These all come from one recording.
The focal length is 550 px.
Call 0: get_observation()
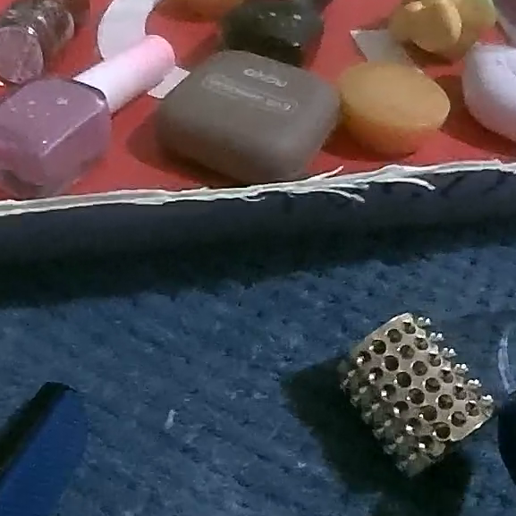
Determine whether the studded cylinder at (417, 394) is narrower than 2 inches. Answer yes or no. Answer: Yes
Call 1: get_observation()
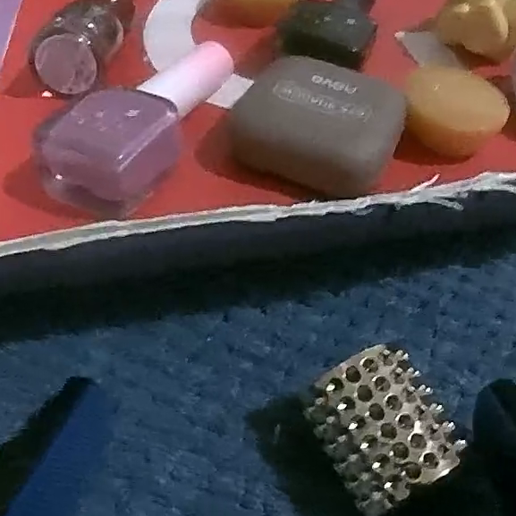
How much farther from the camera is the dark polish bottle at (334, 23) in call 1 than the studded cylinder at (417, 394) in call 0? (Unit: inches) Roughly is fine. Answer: 3 inches
